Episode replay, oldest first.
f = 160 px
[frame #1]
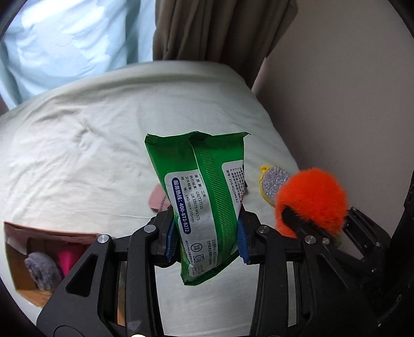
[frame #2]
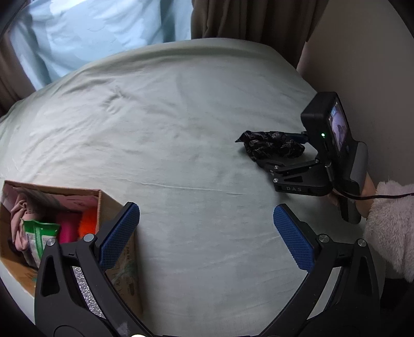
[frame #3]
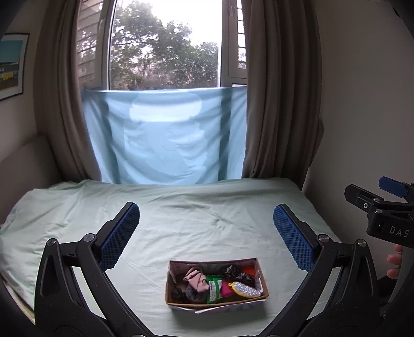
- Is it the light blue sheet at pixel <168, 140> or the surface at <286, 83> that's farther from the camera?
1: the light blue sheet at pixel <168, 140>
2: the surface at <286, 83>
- 1
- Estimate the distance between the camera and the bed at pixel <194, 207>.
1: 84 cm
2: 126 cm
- 1
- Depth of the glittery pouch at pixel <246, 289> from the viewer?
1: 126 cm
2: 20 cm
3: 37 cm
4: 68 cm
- 3
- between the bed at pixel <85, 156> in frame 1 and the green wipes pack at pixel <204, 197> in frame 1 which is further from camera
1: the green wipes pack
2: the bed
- 2
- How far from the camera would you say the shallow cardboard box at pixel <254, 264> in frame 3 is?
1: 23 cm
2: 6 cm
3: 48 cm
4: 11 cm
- 3
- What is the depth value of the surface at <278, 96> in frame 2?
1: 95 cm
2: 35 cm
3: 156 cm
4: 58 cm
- 2
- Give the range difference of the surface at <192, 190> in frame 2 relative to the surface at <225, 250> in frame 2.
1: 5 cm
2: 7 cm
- 1
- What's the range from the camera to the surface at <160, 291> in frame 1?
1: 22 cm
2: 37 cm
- 1
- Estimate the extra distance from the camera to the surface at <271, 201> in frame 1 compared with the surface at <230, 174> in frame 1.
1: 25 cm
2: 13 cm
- 1
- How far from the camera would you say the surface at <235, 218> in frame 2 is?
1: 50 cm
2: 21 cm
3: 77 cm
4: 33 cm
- 2
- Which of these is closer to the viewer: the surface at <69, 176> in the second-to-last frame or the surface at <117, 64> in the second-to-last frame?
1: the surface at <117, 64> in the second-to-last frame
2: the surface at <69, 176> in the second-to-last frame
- 2
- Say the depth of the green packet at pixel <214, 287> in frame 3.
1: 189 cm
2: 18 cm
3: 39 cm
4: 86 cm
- 3
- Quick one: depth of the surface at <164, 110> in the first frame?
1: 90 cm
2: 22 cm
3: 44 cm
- 3
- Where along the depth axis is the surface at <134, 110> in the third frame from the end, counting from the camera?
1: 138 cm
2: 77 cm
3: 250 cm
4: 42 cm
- 4
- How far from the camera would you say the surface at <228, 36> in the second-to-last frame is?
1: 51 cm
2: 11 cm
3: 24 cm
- 1
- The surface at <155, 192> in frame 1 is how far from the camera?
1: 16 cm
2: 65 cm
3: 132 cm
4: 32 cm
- 4
